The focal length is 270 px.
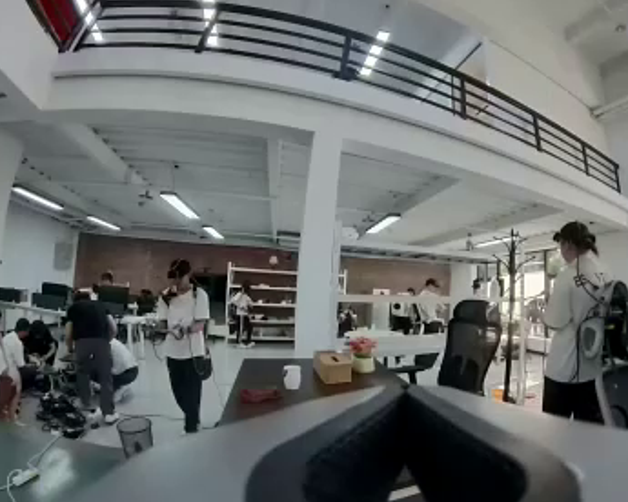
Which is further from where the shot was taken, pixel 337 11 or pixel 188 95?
pixel 337 11

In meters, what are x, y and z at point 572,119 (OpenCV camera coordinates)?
(4.125, -2.359, 2.995)

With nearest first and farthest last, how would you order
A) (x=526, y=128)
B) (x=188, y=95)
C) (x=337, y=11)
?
(x=188, y=95) < (x=526, y=128) < (x=337, y=11)

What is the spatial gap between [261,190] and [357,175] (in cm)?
147.0

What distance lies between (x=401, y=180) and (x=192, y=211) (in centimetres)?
280.4

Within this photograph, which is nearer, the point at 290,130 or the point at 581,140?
the point at 290,130

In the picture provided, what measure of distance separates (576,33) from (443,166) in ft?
14.705

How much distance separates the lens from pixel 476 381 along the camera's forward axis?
1350 mm

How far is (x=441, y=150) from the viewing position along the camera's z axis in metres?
2.036

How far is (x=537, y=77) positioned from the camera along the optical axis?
9.531 feet

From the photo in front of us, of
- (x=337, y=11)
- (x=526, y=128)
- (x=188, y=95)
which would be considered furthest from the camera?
(x=337, y=11)

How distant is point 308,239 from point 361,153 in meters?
0.855

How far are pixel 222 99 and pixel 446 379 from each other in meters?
2.454

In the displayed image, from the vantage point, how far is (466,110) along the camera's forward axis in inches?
94.15

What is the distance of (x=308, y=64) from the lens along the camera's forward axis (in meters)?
2.107

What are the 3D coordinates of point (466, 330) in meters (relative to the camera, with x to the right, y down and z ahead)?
(0.973, 0.532, 1.554)

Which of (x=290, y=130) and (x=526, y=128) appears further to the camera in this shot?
(x=526, y=128)

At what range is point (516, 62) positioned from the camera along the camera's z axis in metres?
2.848

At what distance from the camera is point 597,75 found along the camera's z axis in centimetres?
303.4

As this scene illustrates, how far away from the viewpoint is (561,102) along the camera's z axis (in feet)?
9.730

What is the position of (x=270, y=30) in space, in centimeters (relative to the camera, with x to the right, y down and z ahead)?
(-49.8, -191.3, 213.0)

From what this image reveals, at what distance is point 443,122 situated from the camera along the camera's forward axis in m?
1.975

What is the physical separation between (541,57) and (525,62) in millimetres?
398
